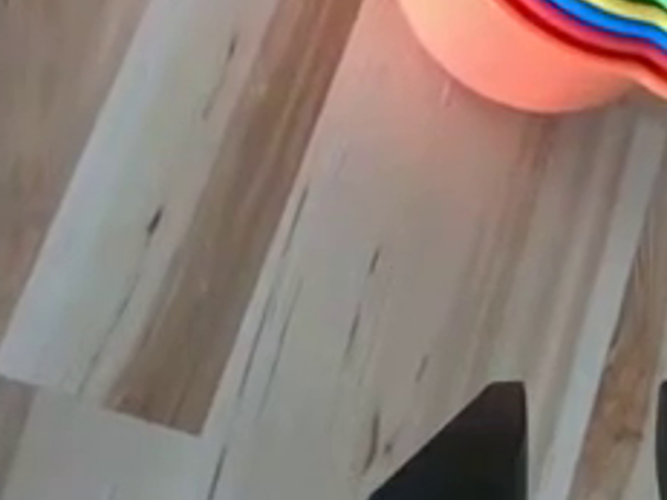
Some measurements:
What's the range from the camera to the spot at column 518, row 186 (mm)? Roughly 233 mm from the viewpoint.
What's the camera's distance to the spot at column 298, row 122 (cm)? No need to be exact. It's roughly 23 cm from the lens.
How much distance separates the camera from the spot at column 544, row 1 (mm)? About 176 mm.
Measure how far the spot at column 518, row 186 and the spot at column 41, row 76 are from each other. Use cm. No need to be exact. roughly 11 cm
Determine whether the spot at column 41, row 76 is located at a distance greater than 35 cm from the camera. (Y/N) N
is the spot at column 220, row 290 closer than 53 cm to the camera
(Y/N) Y
